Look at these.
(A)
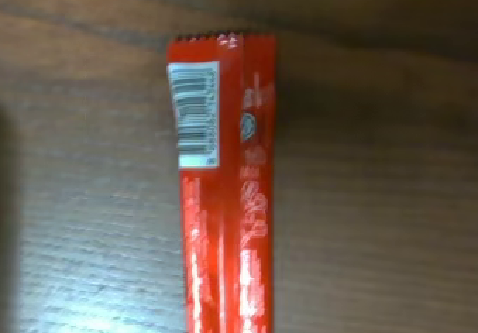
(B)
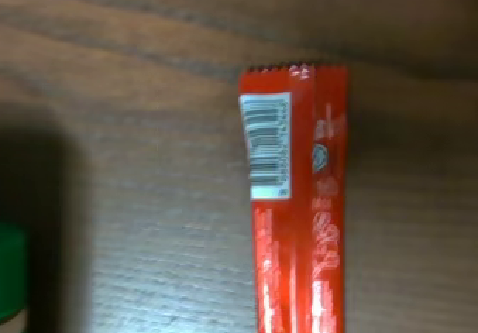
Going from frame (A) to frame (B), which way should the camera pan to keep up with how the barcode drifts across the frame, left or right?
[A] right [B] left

[A]

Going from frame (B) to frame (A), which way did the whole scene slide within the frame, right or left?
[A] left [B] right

[A]

